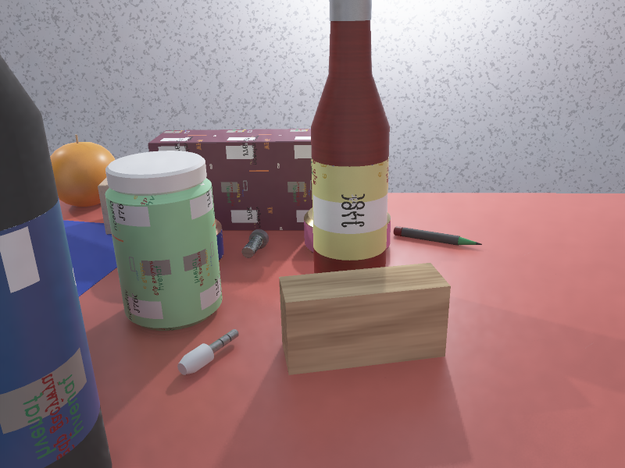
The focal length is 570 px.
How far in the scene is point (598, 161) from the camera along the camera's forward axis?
1024 millimetres

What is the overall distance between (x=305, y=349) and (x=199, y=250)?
0.11m

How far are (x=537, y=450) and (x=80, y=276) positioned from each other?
0.40 meters

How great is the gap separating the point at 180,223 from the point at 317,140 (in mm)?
116

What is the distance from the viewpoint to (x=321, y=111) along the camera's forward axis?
416 millimetres

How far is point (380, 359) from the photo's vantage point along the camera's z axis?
14.96 inches

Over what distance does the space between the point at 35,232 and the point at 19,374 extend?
0.06 m

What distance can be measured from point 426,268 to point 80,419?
0.23 meters

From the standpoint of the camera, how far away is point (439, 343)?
0.38 meters

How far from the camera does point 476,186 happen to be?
3.471 feet

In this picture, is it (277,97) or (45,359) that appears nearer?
(45,359)

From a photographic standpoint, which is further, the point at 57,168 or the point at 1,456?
the point at 57,168

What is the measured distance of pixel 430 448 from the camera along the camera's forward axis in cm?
30.9

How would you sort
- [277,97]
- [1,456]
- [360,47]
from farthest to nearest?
[277,97], [360,47], [1,456]

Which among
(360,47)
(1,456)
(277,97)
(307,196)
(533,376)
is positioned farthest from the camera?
(277,97)

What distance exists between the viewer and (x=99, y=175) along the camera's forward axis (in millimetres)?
665

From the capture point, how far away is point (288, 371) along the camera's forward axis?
0.37 meters

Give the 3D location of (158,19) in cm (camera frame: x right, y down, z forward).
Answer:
(-26.8, -37.4, 98.6)

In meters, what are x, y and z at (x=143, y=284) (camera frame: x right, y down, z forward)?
(-0.121, 0.036, 0.407)

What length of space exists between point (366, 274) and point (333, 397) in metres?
0.08

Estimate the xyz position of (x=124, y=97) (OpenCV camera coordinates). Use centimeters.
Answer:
(-34.5, -25.2, 104.2)

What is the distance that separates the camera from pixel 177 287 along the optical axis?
0.41 meters
